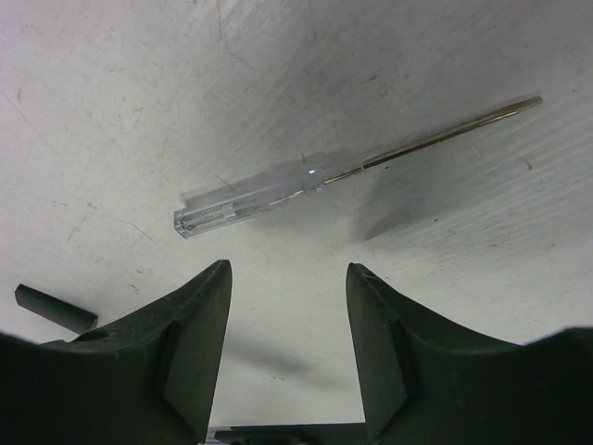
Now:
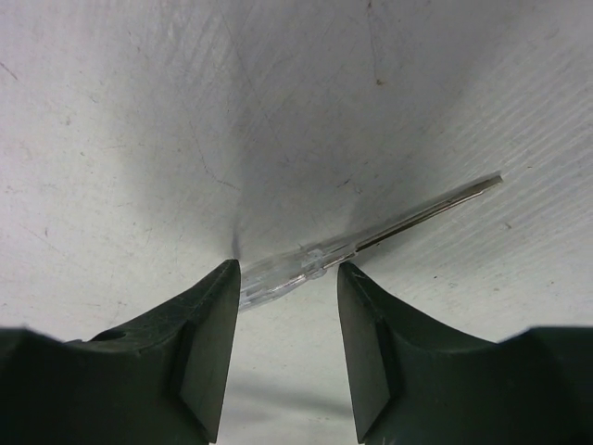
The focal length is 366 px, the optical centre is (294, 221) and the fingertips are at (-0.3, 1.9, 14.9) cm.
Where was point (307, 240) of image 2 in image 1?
[312, 150]
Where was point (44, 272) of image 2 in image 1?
[10, 150]
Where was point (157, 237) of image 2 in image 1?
[147, 122]
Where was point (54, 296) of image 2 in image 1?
[16, 185]
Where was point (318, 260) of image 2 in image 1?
[320, 175]
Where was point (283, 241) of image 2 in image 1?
[286, 147]
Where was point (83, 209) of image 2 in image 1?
[68, 69]
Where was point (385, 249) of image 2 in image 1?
[393, 175]
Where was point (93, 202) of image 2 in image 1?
[81, 61]
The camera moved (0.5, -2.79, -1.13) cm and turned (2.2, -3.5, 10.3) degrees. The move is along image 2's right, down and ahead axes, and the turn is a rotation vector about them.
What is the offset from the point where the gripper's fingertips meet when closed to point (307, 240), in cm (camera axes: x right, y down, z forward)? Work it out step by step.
In image 1: (312, 150)
Lens distortion: small
Corrected for the turn = (312, 150) rotated by (-2.2, 3.5, -10.3) degrees = (322, 160)
Shift in y = 160 - 240 = -80 px
Pixels from centre = 160 - 221 = -61 px
Depth = (focal length · move down - pixels from centre · move ahead) / shift = (366 · (-2.79) - (-61) · (-1.13)) / (-80) = (-1021.14 - 68.93) / (-80) = -1090.07 / (-80) = 13.6 cm
Right of the camera = (x - centre x) · depth / focal length = (307 - 294) · 13.6 / 366 = 0.5 cm
Down from the camera = (y - centre y) · depth / focal length = (240 - 221) · 13.6 / 366 = 0.7 cm
Offset = (right, down, depth) - fingertips = (0.5, 0.7, 13.6) - (-0.3, 1.9, 14.9) = (0.8, -1.2, -1.3) cm
Between the fingers? maybe
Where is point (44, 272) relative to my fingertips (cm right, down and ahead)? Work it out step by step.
In image 1: (10, 150)
Lens distortion: small
Corrected for the turn = (10, 150) rotated by (-2.2, 3.5, -10.3) degrees = (39, 215)
Shift in y = 215 - 272 = -57 px
Pixels from centre = 215 - 221 = -6 px
Depth = (focal length · move down - pixels from centre · move ahead) / shift = (366 · (-2.79) - (-6) · (-1.13)) / (-57) = (-1021.14 - 6.78) / (-57) = -1027.92 / (-57) = 18.0 cm
Right of the camera ≈ -12.4 cm
Down from the camera ≈ 2.6 cm
Offset = (right, down, depth) - fingertips = (-12.4, 2.6, 18.0) - (-0.3, 1.9, 14.9) = (-12.1, 0.7, 3.1) cm
Between the fingers? no
